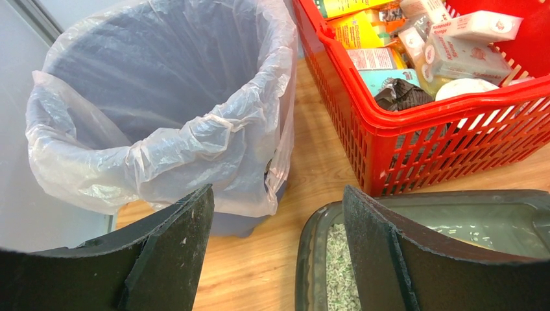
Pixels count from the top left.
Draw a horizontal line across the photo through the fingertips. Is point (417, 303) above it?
no
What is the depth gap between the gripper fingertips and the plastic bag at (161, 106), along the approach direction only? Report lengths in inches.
approx. 9.0 in
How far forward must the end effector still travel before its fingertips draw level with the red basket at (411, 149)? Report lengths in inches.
approx. 4.7 in
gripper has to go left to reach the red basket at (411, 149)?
no
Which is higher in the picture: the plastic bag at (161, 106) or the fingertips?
the plastic bag at (161, 106)
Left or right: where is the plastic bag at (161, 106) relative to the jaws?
left
